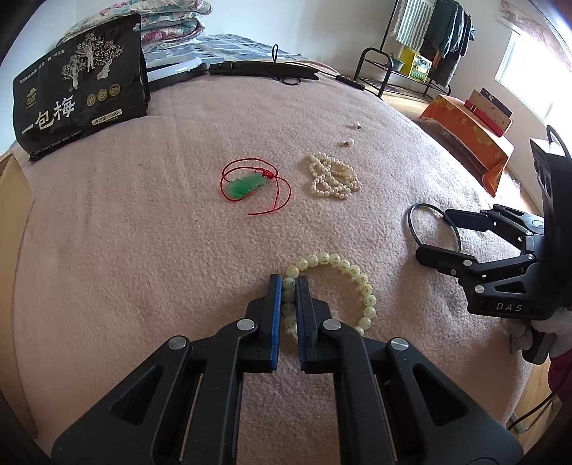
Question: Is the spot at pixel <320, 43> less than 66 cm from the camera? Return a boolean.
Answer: false

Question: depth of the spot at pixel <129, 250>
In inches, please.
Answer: 4.6 in

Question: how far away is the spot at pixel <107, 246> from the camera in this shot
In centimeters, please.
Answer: 11.3 cm

